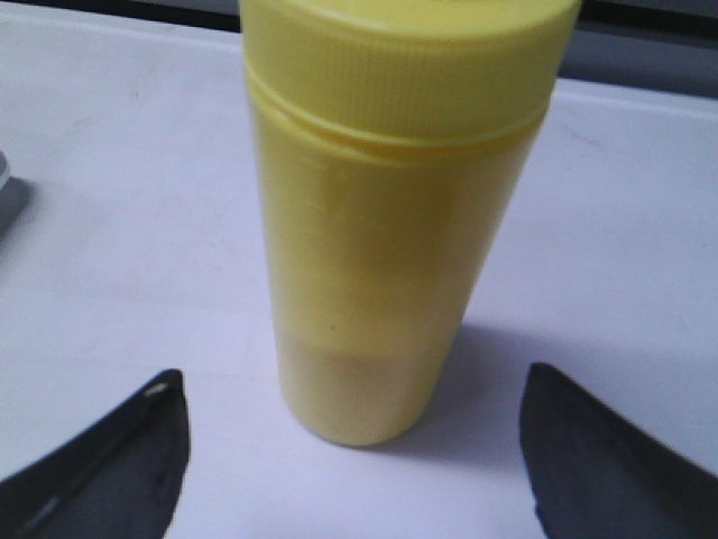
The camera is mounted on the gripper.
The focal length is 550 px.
Now determine: the bottle @ (387, 225) or the spot at (607, 409), which is farther from the camera?

the bottle @ (387, 225)

What depth would a depth sensor at the camera report for the spot at (652, 247)?

28.7 cm

Depth ordering question: the spot at (165, 85) in front of the spot at (591, 268) relative to the camera?

no

Which is farther away in this picture, the spot at (176, 42) or the spot at (498, 143)?

the spot at (176, 42)

How much distance separates the camera from the spot at (256, 247)?

26.8 cm

